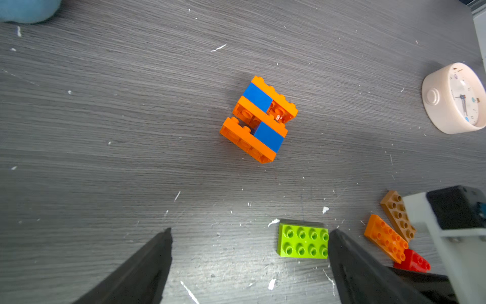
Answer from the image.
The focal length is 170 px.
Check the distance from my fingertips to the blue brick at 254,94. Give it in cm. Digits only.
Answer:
14
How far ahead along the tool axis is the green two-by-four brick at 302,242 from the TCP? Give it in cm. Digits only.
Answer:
7
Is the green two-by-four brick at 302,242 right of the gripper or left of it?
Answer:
right
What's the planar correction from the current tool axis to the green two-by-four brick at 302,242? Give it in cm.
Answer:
right: 7, down: 9
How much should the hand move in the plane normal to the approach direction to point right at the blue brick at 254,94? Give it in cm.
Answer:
right: 1, up: 5
